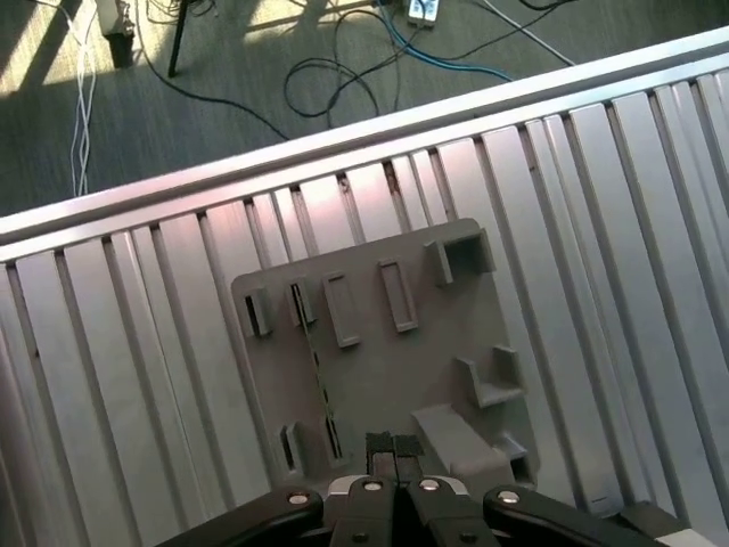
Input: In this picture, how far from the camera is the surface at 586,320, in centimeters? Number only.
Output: 37.7
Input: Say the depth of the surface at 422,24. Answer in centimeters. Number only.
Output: 123.9
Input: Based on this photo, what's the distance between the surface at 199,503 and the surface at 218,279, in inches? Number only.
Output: 7.1
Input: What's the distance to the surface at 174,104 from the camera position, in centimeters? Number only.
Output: 121.1
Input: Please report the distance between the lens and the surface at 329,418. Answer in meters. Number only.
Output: 0.340
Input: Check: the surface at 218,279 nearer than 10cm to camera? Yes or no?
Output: No
